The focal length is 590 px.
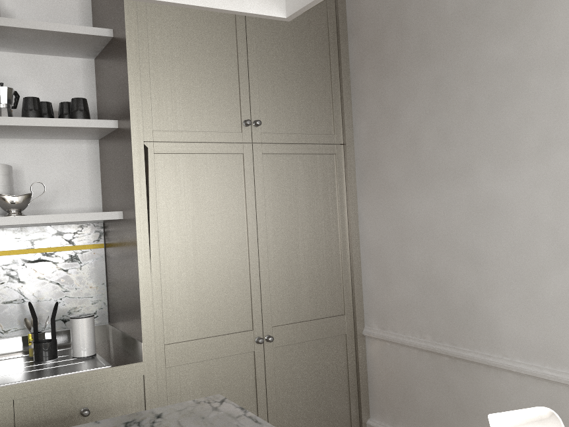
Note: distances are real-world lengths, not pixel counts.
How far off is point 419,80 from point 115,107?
1.25 metres

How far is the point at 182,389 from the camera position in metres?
2.33

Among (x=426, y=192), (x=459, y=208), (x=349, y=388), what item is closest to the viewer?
(x=459, y=208)

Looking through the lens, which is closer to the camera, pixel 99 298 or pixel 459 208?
pixel 459 208

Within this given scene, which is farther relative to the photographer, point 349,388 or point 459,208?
point 349,388

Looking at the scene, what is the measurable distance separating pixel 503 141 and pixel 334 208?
0.90 metres

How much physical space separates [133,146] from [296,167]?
741mm

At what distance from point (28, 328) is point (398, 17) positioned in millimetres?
2001

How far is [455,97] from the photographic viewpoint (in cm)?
219

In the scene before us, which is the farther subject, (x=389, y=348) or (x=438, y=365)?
(x=389, y=348)

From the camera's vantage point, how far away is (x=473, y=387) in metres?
2.19

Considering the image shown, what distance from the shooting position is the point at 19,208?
2.26m

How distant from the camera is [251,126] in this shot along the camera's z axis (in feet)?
8.23

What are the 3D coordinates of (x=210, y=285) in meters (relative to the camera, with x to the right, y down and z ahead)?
(-0.30, 0.29, 2.40)

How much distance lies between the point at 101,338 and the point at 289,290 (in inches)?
34.7

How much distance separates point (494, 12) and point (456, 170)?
0.57m

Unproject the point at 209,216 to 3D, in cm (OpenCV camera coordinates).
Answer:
(-31, 1, 241)

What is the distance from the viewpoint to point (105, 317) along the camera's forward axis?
2.67 meters

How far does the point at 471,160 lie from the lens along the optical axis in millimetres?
2142

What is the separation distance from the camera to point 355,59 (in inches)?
107

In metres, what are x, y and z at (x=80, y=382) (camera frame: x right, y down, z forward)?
(-0.73, 0.61, 2.11)

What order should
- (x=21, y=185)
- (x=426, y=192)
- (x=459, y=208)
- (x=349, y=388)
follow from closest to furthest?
(x=459, y=208) < (x=426, y=192) < (x=21, y=185) < (x=349, y=388)

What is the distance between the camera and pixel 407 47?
240 cm
